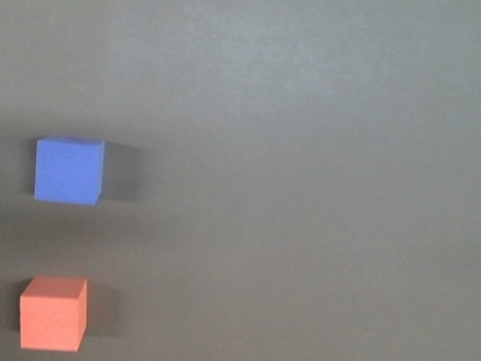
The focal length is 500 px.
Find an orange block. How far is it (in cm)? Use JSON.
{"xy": [53, 302], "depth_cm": 52.8}
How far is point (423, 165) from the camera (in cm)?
54.7
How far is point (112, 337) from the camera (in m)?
0.602
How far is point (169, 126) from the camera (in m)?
0.541
